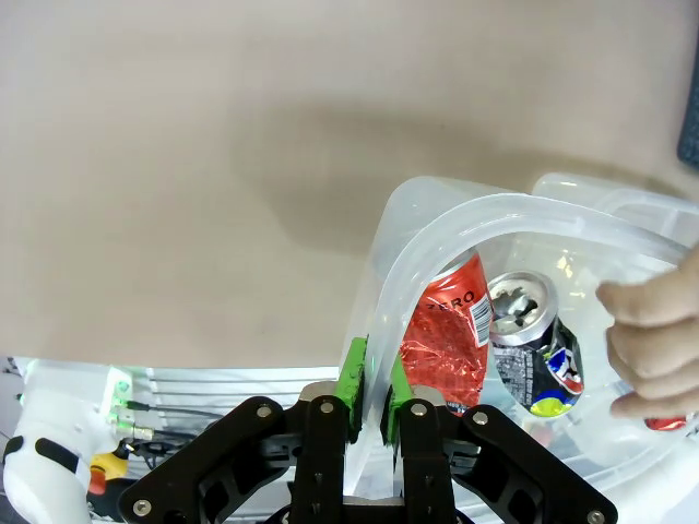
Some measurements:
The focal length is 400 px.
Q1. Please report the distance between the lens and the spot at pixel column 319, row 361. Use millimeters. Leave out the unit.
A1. 381

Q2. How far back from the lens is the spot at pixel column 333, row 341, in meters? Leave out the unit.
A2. 0.37

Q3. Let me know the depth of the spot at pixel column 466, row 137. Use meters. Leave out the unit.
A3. 0.29

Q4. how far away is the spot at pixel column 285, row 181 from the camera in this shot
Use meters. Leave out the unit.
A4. 0.28

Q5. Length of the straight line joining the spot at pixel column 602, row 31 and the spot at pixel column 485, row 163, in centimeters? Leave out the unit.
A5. 18

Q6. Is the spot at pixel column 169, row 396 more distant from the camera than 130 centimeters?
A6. no

